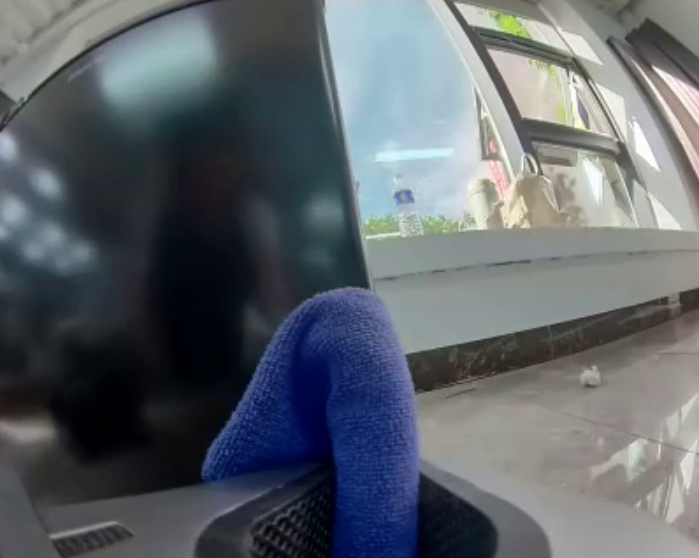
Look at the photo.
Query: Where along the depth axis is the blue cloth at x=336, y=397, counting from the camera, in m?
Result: Around 0.076 m.
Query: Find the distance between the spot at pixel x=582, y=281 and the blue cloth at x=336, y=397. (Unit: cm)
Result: roughly 92.1 cm
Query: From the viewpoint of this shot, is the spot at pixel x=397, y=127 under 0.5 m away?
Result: no
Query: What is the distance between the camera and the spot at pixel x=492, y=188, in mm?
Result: 725 mm or so.
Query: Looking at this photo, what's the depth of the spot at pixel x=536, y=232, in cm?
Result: 65.8 cm.
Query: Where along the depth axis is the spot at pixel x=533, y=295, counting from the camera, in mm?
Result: Roughly 636 mm from the viewpoint.
